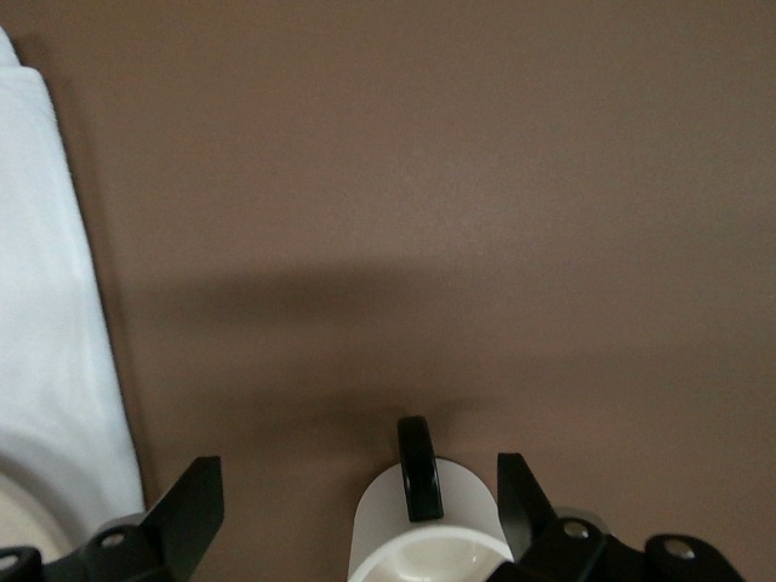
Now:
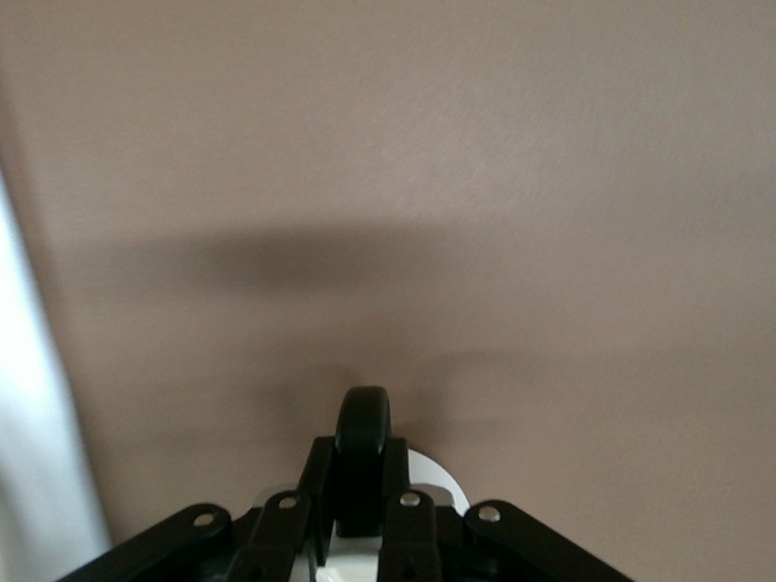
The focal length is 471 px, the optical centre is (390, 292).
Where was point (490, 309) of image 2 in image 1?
[478, 393]
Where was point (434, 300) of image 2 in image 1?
[434, 385]
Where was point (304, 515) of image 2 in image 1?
on the gripper
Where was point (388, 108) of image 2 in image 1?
[398, 239]
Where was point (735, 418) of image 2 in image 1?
[679, 480]
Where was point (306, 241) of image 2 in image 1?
[333, 340]
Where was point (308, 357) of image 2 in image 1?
[333, 432]
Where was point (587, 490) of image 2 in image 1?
hidden
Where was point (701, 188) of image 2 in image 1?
[639, 298]
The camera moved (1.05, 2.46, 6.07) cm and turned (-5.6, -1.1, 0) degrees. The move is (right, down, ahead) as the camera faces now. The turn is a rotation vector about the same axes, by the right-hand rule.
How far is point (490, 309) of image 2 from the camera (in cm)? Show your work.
Match in image 1: (478, 393)
Lens distortion: small
Without the rotation = (478, 393) rotated by (5.6, 1.1, 0) degrees = (486, 346)
Parallax in y = 346 − 309 = 37 px
Pixels from centre = 346 − 292 = 54 px
Depth = (focal length × move down − pixels from centre × move ahead) / parallax = (471 × 2.46 − 54 × 6.07) / 37 = (1158.66 − 327.78) / 37 = 830.88 / 37 = 22.5 cm
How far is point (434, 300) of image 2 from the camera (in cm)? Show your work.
Match in image 1: (434, 385)
Lens distortion: small
Without the rotation = (434, 385) rotated by (5.6, 1.1, 0) degrees = (442, 338)
Parallax in y = 338 − 300 = 38 px
Pixels from centre = 338 − 292 = 46 px
Depth = (focal length × move down − pixels from centre × move ahead) / parallax = (471 × 2.46 − 46 × 6.07) / 38 = (1158.66 − 279.22) / 38 = 879.44 / 38 = 23.1 cm
